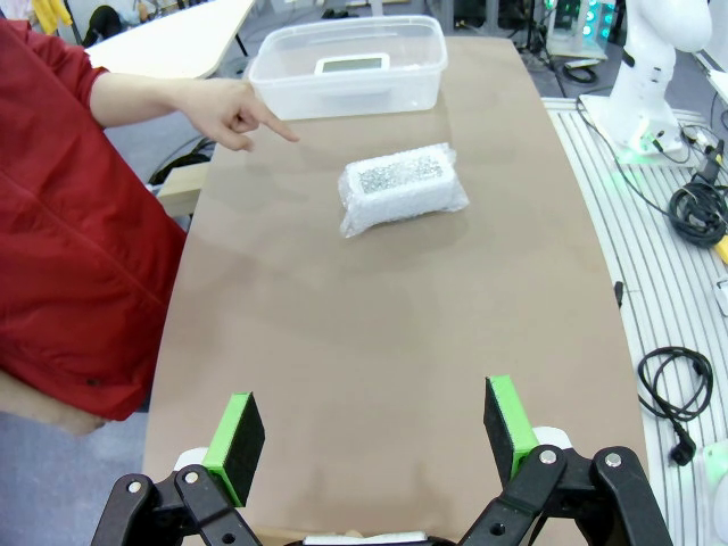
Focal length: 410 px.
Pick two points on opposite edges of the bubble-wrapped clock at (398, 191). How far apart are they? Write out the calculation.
Real size ≈ 9.2 cm
Edges: (389, 154), (405, 218)
Size in pixels = √((405 - 389)² + (218 - 154)²) = 66 px
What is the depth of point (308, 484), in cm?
40.3
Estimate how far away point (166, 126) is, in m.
2.249
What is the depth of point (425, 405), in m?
0.433
